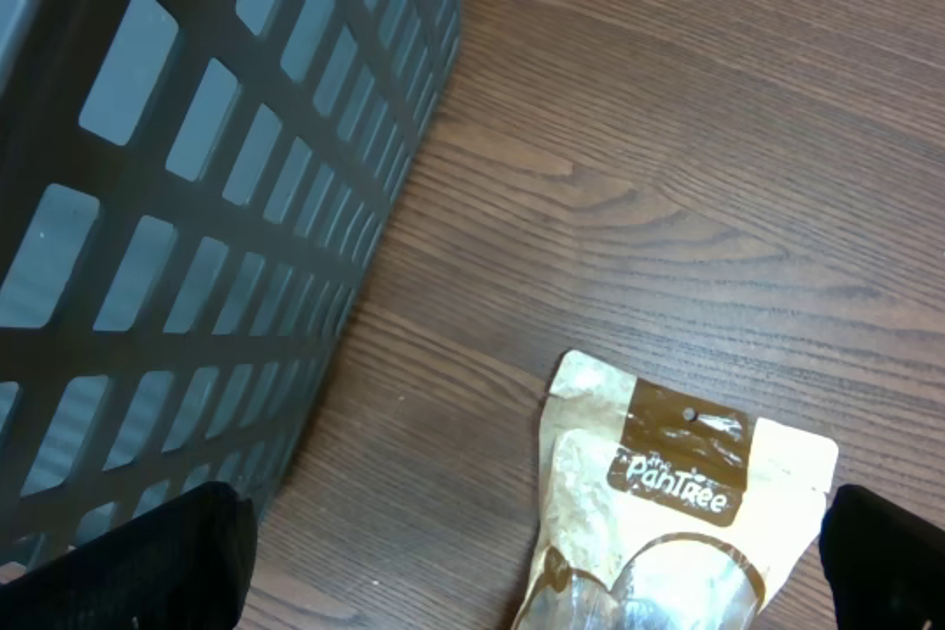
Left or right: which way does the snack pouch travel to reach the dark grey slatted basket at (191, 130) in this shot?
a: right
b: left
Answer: b
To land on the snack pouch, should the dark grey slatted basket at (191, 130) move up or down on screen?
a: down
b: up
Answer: a
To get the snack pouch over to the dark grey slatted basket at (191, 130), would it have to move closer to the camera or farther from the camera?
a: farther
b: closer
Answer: b
